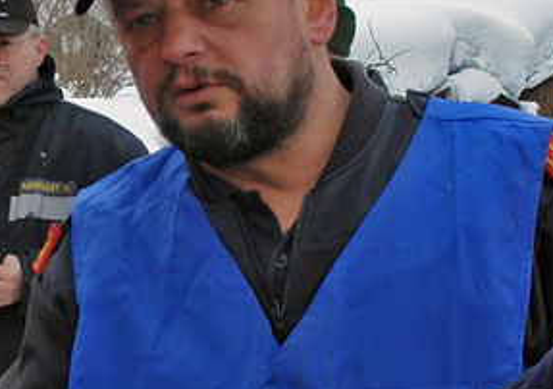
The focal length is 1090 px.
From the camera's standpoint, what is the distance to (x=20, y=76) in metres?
4.48

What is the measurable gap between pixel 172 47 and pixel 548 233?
763 millimetres

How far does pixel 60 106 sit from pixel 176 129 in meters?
2.61

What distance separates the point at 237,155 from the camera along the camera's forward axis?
80.2 inches

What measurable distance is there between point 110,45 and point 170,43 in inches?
564

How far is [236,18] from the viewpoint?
204 cm

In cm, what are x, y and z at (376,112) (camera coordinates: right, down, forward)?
(20, -16, 212)

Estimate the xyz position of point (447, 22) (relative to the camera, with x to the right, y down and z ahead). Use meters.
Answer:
(2.40, -2.41, 15.18)

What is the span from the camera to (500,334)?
1.84 metres

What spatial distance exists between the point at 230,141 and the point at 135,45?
10.7 inches

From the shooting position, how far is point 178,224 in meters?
2.03

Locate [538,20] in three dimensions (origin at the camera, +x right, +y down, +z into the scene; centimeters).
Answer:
(418, -279, 1720)

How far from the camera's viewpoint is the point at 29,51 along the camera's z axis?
14.9 ft

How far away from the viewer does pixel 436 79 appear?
584 inches

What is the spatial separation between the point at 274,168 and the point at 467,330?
1.62ft

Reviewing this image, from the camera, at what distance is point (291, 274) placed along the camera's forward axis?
6.37ft

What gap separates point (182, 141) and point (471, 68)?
46.5 ft

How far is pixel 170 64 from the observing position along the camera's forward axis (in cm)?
203
